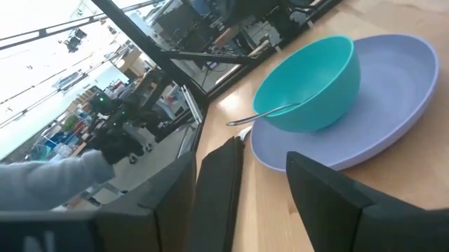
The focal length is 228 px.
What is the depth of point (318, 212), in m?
0.08
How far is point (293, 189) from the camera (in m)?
0.10
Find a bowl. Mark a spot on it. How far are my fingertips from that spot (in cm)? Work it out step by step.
Where the fingertips would meet: pixel (245, 165), depth ≈ 10.9 cm
Bowl: pixel (312, 83), depth ≈ 35.6 cm
Ahead = object depth − fingertip depth = 35.6 − 10.9 = 24.7 cm
Right of the fingertips ≈ 13.0 cm
Down from the fingertips ≈ -8.7 cm
Straight-line distance = √(ahead² + right² + down²) = √(24.7² + 13.0² + (-8.7)²) = 29.2 cm
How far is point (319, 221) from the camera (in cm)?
7.9
